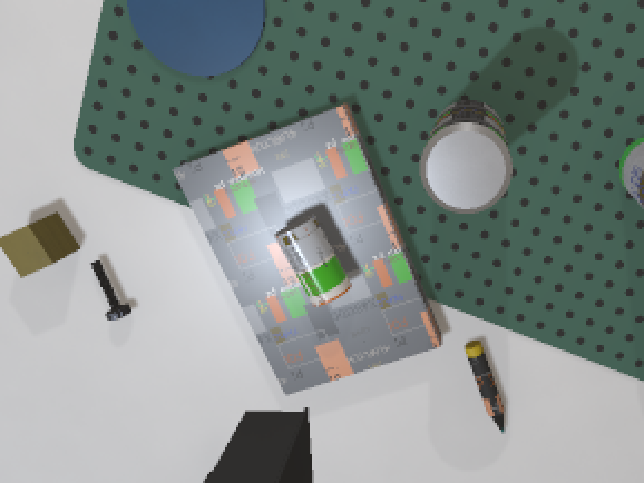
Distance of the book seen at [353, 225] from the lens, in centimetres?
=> 52.2 centimetres
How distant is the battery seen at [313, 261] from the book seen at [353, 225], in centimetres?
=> 4.4 centimetres
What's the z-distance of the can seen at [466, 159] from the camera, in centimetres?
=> 37.3 centimetres
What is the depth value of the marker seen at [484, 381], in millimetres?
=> 545 millimetres
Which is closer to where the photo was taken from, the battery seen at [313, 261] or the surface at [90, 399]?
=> the battery seen at [313, 261]
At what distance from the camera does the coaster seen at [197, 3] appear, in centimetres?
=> 51.3 centimetres
